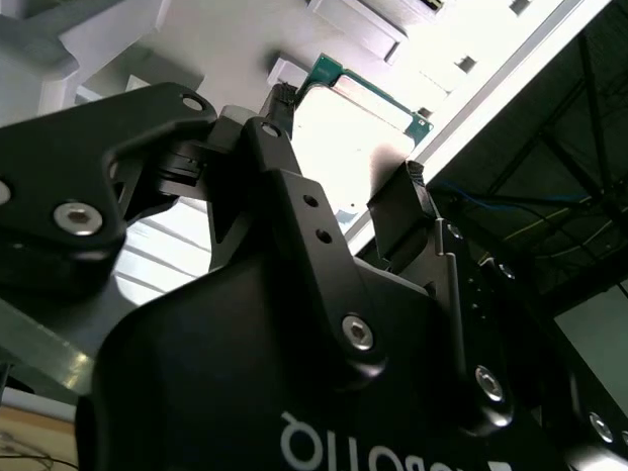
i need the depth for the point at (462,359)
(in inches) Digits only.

3.1

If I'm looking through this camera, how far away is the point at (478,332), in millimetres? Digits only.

88

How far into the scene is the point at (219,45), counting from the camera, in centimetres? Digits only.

23.9

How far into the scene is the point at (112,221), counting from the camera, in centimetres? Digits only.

6.5

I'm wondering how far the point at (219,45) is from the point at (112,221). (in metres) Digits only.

0.208

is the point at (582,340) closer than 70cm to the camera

No

